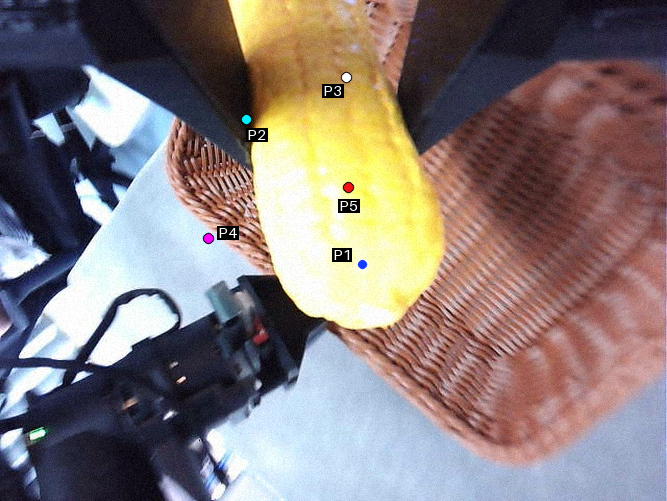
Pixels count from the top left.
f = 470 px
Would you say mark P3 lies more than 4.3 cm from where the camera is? yes
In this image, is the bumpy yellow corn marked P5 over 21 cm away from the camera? no
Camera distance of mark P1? 9.1 cm
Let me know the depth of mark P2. 10.4 cm
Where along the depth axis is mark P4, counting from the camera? 53.1 cm
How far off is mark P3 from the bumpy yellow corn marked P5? 2.8 cm
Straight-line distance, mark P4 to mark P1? 46.2 cm
